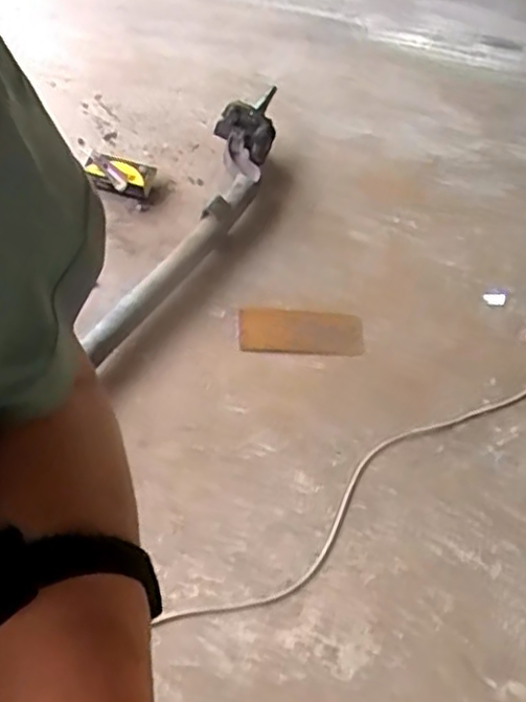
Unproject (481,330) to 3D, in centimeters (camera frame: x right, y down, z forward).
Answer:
(52.7, -5.1, 173.7)

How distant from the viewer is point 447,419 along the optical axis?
1587 mm

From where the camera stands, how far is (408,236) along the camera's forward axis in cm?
180.3

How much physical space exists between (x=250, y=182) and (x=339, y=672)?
3.618 ft

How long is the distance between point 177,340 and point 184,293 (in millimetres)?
127

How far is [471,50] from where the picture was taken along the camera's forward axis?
221.9 cm

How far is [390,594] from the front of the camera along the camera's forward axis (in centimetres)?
138.8

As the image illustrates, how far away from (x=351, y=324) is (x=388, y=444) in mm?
286

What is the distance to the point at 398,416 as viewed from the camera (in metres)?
1.563

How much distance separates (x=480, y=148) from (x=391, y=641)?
1358 mm

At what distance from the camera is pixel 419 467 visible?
4.994ft

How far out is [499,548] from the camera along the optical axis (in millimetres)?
1461

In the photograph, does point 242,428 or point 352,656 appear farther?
point 242,428

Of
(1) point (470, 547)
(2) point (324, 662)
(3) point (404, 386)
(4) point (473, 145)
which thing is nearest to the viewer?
(2) point (324, 662)

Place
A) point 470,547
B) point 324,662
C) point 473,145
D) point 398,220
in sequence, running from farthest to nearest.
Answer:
point 473,145, point 398,220, point 470,547, point 324,662

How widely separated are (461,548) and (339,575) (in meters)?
0.256

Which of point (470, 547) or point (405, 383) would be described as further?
point (405, 383)

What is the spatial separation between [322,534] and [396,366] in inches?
16.34

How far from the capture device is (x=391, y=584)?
139.8 cm

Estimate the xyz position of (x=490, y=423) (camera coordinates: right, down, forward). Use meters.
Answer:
(0.503, 0.158, 1.599)

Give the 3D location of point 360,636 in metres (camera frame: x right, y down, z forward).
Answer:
(0.177, 0.521, 1.341)

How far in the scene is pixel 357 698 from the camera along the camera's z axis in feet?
4.293

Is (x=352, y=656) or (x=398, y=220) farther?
(x=398, y=220)
